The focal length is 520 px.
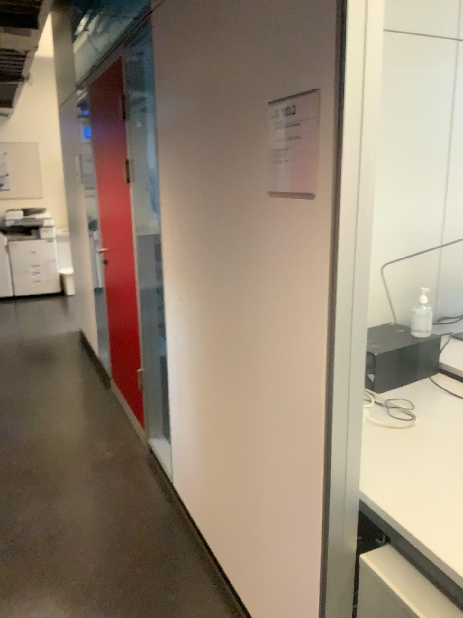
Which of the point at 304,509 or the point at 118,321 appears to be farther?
the point at 118,321

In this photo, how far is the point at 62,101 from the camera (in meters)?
3.92

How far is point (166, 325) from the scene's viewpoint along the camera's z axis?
7.31 ft

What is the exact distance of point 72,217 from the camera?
4.20 metres

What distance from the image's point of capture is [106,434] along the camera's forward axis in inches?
126

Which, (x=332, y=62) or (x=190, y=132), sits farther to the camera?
(x=190, y=132)

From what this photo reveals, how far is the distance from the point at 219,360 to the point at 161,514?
1106 millimetres

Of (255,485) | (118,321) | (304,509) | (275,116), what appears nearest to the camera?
(275,116)

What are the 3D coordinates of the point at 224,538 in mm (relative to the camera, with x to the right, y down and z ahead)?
(-23, 856, 1881)

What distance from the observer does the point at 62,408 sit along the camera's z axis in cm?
356

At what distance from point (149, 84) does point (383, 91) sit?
42.5 inches

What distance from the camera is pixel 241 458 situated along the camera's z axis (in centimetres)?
164

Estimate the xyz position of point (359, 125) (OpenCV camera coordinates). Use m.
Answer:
(0.26, -0.36, 1.05)

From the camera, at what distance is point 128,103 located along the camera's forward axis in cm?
246

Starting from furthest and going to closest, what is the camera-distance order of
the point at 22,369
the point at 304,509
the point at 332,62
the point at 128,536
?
the point at 22,369
the point at 128,536
the point at 304,509
the point at 332,62

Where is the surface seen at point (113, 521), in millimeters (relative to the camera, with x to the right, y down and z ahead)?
(-537, 1003, 2375)

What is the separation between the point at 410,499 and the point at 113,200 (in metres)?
2.19

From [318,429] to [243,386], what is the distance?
0.39 meters

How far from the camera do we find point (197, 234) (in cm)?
178

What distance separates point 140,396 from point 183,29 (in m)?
1.98

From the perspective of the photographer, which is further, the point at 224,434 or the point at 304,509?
the point at 224,434

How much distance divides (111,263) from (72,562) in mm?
1613

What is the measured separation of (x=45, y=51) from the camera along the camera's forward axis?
3322 millimetres
